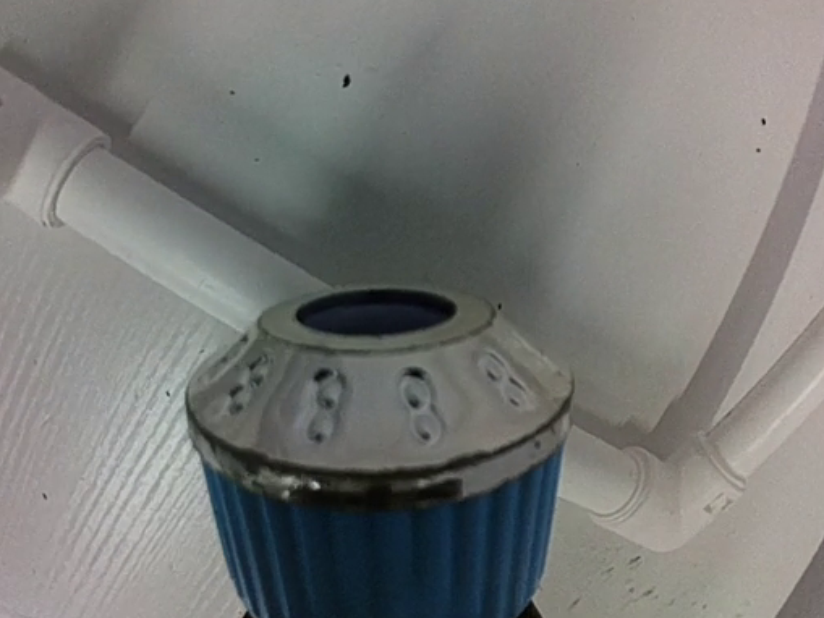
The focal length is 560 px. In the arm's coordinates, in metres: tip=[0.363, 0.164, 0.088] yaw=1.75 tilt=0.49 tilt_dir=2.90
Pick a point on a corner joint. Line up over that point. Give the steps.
Corner joint: at (680, 482)
Going straight down, the gripper lands at: (341, 412)
Error right in the image ≈ 0.119 m
Error up in the image ≈ -0.032 m
Image right, in the arm's axes = (cos(yaw), sin(yaw)) = (cos(1.75), sin(1.75)) = (-0.178, 0.984)
Image up, in the arm's axes = (-sin(yaw), cos(yaw)) = (-0.984, -0.178)
Move = error right · image right + error up · image up = 0.119 · (-0.178, 0.984) + (-0.032) · (-0.984, -0.178) = (0.010, 0.123) m
Target = tip + move = (0.363, 0.164) + (0.010, 0.123) = (0.373, 0.287) m
Length of the move = √(0.010² + 0.123²) = 0.123 m
Already lined up (within 0.02 m)? 0.123 ≥ 0.02, so no
